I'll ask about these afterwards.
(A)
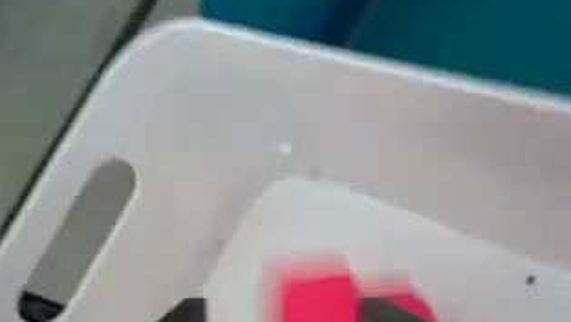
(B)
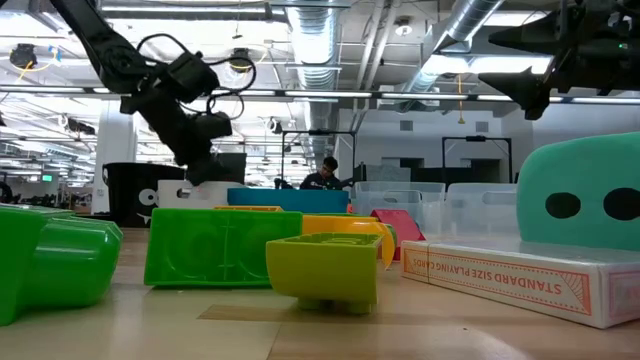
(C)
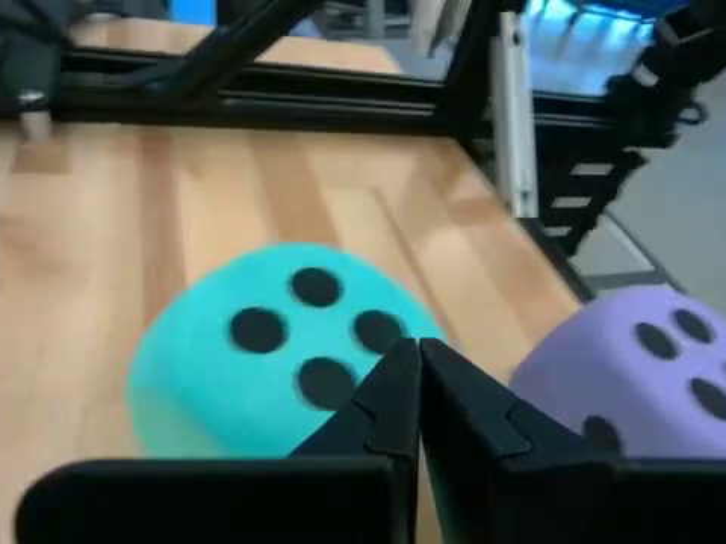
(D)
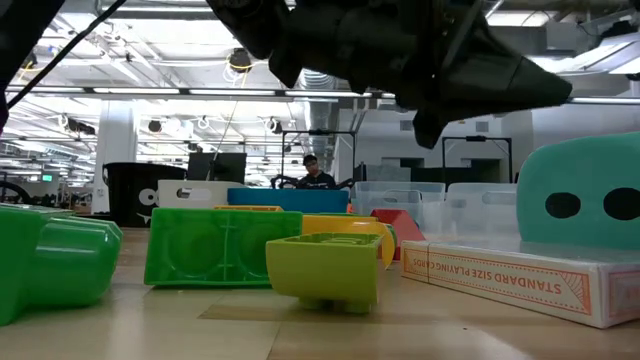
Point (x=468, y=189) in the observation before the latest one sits 38 cm from the camera.
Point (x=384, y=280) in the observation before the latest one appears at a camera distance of 17 cm.
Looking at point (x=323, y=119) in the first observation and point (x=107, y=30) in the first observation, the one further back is point (x=107, y=30) in the first observation.
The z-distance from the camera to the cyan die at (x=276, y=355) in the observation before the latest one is 14 cm.
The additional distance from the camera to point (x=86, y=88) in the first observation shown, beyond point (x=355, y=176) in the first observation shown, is 168 cm.
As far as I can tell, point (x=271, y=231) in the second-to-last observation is 29 cm from the camera.
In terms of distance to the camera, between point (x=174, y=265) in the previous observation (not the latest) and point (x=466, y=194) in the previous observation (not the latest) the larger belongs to point (x=466, y=194) in the previous observation (not the latest).
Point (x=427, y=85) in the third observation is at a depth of 43 cm.
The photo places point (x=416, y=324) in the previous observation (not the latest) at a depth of 16 cm.
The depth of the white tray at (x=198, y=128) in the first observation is 18 cm.
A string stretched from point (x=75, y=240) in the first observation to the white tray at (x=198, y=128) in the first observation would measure 5 cm.
